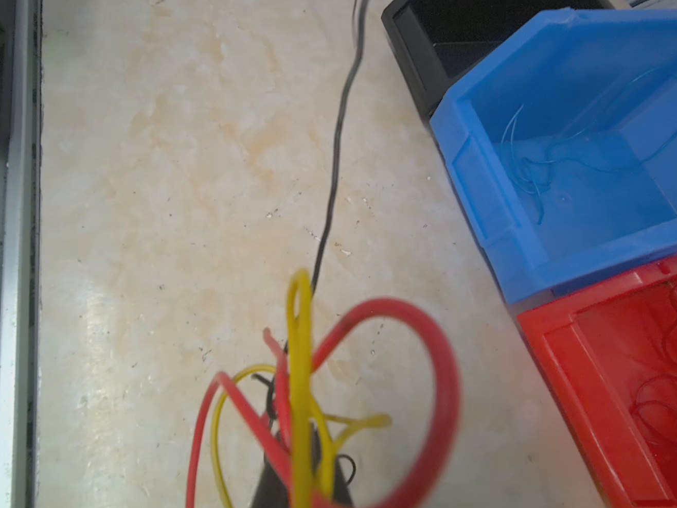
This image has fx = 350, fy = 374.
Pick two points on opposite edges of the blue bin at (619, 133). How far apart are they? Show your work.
True size ~ 15.3 cm
Opposite edges: (591, 10), (670, 254)
Apparent size = sqrt((670 - 591)**2 + (254 - 10)**2) = 256 px
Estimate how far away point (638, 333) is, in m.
0.256
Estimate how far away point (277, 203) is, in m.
0.268
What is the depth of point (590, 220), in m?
0.295
